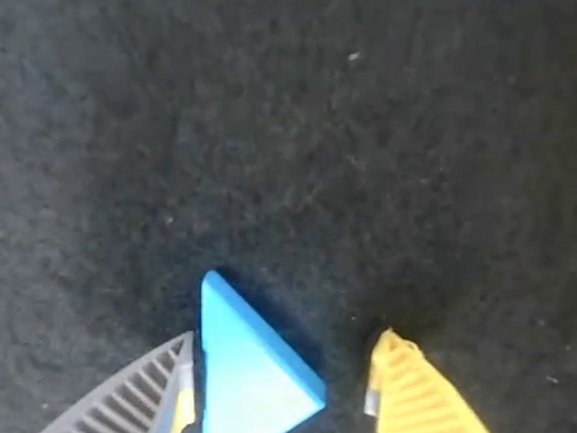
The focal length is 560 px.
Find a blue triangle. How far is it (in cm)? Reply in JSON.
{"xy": [263, 389], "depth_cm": 10.9}
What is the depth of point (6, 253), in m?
0.106
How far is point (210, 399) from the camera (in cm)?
11.2
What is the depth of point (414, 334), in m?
0.111
